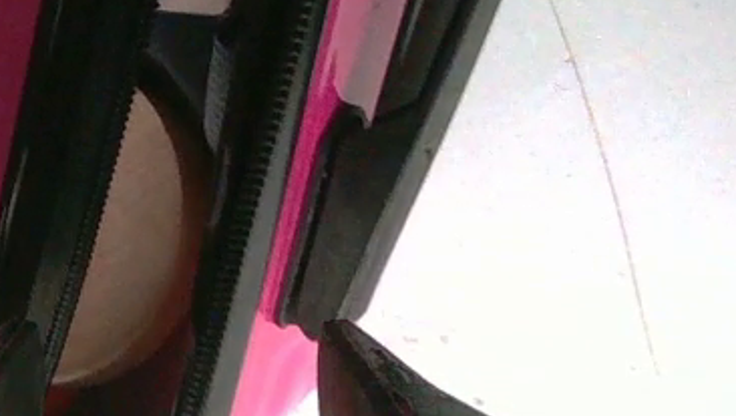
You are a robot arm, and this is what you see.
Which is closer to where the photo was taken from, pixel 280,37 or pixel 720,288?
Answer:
Pixel 280,37 is closest.
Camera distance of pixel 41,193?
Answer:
Somewhere near 141 millimetres.
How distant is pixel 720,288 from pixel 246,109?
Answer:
Best guess: 141 millimetres.
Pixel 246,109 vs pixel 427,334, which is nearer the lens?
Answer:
I'd say pixel 246,109.
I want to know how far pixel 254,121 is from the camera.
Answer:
138 millimetres, roughly.
